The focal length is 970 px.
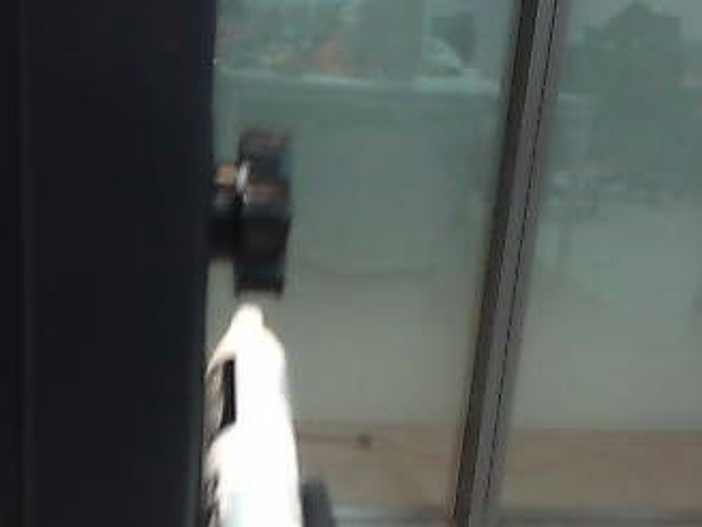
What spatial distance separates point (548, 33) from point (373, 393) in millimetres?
645

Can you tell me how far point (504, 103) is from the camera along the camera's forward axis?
1571 millimetres

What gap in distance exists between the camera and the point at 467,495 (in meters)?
1.728

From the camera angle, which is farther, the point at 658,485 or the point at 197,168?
the point at 658,485

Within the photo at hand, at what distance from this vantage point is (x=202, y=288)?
117 millimetres

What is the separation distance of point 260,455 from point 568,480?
5.585 feet

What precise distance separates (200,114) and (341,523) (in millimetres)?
1695

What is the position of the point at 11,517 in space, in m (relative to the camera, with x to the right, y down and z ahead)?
(-0.043, 0.032, 0.121)

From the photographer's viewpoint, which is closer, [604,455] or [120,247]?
[120,247]

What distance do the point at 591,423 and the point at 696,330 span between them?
0.792 ft

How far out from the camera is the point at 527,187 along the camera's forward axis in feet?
5.201

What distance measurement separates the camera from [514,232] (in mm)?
1600

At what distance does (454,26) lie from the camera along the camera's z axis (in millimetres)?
1527

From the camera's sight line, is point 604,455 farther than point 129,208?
Yes

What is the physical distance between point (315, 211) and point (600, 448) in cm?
68.8

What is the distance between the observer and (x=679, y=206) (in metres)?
1.649

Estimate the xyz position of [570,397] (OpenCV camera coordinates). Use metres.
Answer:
(0.389, 0.238, 1.721)

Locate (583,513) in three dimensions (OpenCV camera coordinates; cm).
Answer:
(43.4, 46.5, 179.3)

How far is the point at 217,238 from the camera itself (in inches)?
4.88

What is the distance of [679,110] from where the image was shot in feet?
5.258

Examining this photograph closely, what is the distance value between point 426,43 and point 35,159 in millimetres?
1463
